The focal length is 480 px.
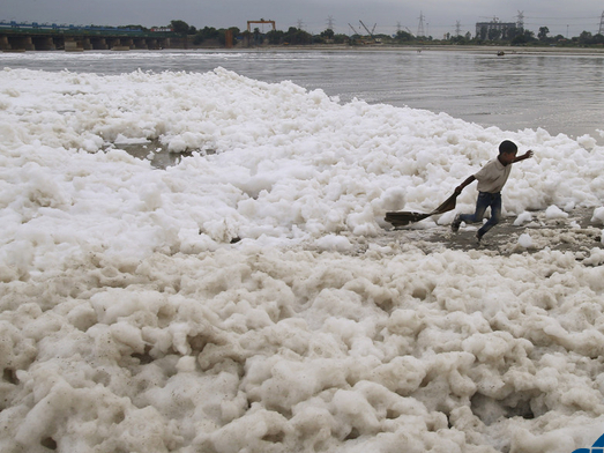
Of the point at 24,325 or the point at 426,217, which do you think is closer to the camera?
the point at 24,325

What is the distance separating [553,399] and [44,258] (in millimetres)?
3677

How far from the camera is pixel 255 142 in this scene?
7.90 metres

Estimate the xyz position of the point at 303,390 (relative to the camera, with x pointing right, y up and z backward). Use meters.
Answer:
(0.01, -0.79, -2.33)

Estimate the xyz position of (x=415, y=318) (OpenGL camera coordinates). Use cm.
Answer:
(71, -57, -292)

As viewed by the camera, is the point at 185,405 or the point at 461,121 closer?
the point at 185,405

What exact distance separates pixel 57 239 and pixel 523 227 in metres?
4.43

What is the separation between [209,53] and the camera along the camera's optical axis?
59.6 metres

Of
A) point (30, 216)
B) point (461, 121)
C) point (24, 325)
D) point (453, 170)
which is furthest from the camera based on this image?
point (461, 121)

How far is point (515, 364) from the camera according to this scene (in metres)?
2.57

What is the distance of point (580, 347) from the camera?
2.64m

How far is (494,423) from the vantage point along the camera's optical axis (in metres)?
2.31

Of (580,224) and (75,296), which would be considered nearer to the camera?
(75,296)

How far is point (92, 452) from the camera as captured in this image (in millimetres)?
2082

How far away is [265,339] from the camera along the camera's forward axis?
278 cm

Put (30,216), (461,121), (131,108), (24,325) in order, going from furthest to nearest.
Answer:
(131,108) → (461,121) → (30,216) → (24,325)

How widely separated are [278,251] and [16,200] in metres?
2.58

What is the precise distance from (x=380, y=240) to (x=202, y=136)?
4.51 m

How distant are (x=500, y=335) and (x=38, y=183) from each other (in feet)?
14.8

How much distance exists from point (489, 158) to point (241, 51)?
228 ft

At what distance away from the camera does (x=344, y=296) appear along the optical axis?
325 cm

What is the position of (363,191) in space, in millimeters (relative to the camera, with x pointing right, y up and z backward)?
(711, 402, -5467)

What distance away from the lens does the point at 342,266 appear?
11.9 ft
